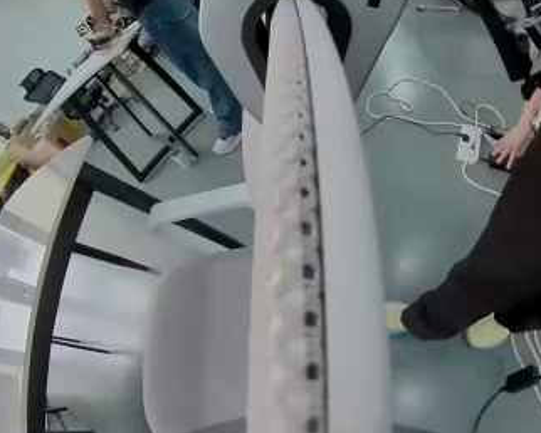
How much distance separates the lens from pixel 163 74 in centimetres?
148.9

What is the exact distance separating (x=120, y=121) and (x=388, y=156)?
100.31 inches

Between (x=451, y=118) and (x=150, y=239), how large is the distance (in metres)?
1.620

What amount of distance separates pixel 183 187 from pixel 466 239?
4.518 feet

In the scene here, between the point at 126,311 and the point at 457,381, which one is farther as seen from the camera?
the point at 126,311

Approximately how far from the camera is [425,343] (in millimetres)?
619

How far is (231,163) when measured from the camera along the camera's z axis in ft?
4.547

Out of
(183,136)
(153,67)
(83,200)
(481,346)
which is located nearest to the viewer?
(83,200)

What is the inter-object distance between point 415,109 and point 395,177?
44.3 cm

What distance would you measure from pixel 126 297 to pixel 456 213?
5.116 feet

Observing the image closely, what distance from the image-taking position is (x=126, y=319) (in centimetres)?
114.5

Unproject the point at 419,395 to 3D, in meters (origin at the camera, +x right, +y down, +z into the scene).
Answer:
(0.442, 0.513, 0.542)

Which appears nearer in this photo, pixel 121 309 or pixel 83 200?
pixel 83 200

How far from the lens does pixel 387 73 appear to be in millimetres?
1340

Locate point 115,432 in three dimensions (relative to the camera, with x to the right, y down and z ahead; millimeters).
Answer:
(-796, 961, 839)

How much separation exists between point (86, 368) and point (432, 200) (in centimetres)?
188.2

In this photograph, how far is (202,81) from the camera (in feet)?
4.188

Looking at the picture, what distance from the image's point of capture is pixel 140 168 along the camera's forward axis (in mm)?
1760

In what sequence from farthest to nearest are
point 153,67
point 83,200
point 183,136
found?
point 183,136 → point 153,67 → point 83,200

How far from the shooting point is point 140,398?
894mm

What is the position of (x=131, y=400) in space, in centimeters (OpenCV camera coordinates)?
(-67.6, 79.7, 90.2)

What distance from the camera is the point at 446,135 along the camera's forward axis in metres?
0.990
